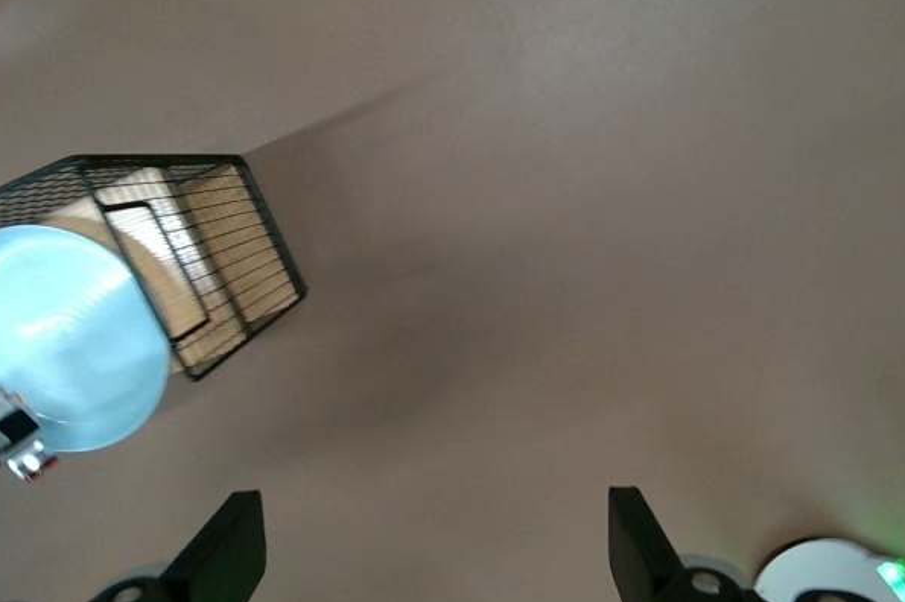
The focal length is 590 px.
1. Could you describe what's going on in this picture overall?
A camera looks past two dark gripper fingers at a mostly bare, brownish-grey surface. On the left are a black wire basket and a light blue round item, with a small shiny object at the edge. At the lower right there is a white rounded part with a bright green glow.
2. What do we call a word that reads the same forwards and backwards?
It is called a palindrome.
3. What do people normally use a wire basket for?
It is normally used for holding or storing things so they stay together.
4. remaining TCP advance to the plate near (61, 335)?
around 301 mm
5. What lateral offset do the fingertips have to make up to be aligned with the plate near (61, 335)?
314 mm left
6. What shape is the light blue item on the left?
Round, like a disc
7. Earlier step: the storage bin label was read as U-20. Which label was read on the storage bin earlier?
U-20
